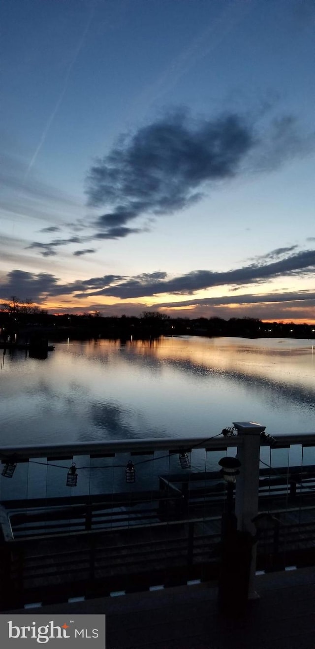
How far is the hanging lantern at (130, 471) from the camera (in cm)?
359.4
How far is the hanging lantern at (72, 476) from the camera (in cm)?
344.1
